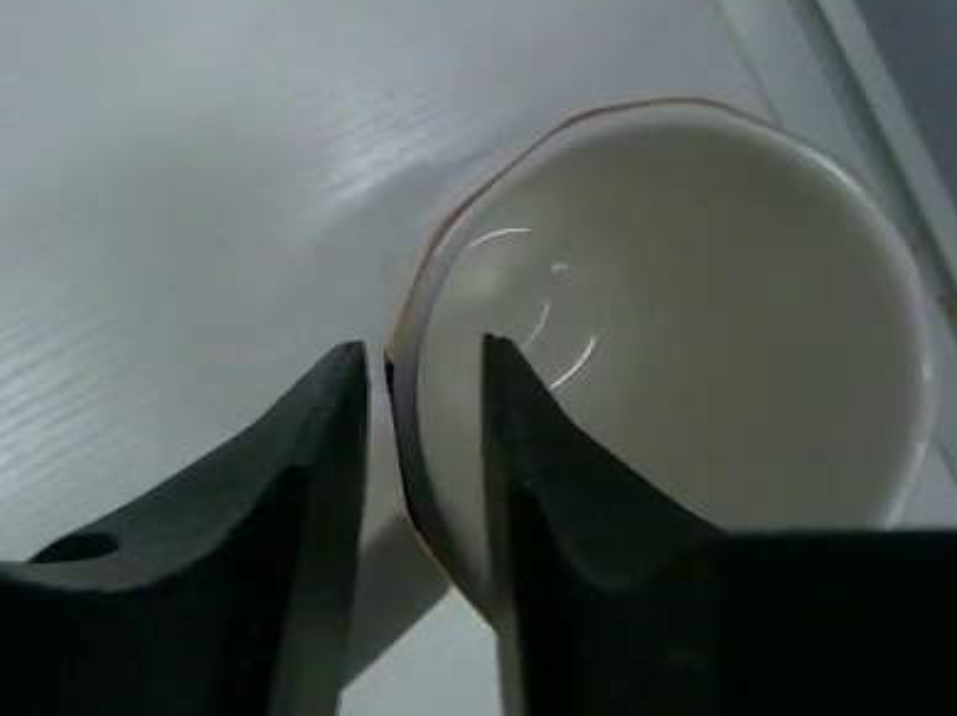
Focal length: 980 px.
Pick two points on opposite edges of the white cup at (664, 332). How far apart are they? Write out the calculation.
Physical size ≈ 8.2 cm
Endpoints: (391, 386), (919, 282)
Size in the image = sqrt((919 - 391)^2 + (386 - 282)^2) = 538 px
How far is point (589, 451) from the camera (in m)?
0.10
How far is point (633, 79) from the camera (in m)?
0.27
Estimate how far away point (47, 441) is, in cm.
23.5
